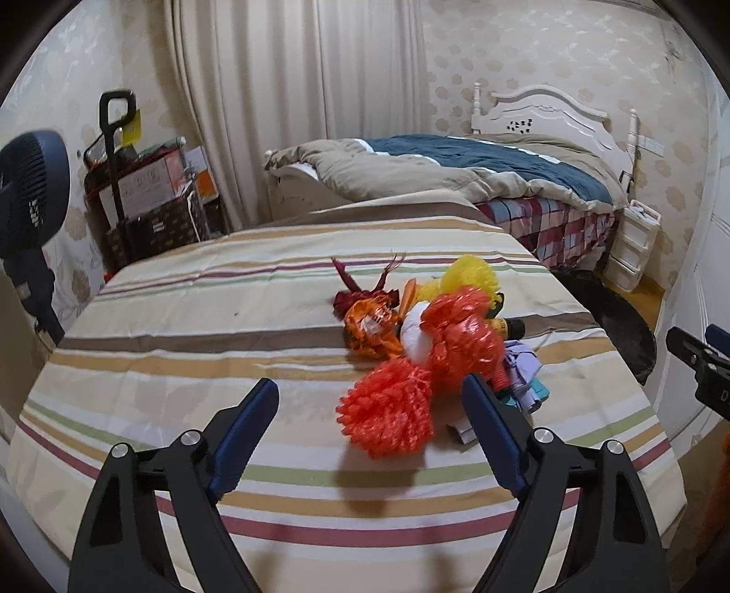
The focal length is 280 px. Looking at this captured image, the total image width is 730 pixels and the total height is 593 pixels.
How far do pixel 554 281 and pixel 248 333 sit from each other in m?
0.375

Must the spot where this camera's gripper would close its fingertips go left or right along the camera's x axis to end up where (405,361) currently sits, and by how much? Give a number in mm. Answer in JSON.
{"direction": "right", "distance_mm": 24}

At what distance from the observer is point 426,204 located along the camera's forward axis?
453mm

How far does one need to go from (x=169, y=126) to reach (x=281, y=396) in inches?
82.94

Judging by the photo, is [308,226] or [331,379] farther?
[308,226]

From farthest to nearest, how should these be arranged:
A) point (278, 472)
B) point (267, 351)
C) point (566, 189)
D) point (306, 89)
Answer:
point (306, 89)
point (566, 189)
point (267, 351)
point (278, 472)

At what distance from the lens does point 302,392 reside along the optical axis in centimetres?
20.9

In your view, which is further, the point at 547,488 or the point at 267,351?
the point at 267,351

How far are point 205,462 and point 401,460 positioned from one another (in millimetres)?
134

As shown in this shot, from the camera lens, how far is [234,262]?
0.382m

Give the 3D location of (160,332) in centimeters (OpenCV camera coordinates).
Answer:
(-24.7, 3.1, 26.8)

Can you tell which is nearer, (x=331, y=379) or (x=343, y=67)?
(x=331, y=379)

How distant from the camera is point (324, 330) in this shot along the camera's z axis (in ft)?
0.868

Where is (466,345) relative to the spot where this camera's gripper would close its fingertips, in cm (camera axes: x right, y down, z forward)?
(6.0, -1.1, 2.9)

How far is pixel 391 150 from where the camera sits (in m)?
1.034

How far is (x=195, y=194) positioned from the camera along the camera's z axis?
1.185 metres

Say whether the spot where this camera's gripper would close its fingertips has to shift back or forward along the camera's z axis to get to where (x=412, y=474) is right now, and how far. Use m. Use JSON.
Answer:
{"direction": "forward", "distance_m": 0.022}

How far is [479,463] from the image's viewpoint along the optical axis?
0.153 m

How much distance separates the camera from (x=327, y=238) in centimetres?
42.0

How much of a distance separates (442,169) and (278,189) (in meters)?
1.219

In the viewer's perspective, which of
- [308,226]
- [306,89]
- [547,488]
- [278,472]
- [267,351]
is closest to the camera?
[547,488]

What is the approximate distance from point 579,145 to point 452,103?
133.3 cm

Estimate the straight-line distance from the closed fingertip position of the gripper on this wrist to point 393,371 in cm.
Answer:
2.9

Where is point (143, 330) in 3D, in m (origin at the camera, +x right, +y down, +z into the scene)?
(-0.283, 0.031, 0.271)

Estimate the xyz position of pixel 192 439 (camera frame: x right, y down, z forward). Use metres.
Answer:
(-0.052, 0.040, 0.065)

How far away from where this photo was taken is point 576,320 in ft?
0.802

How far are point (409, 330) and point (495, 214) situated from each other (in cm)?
54.6
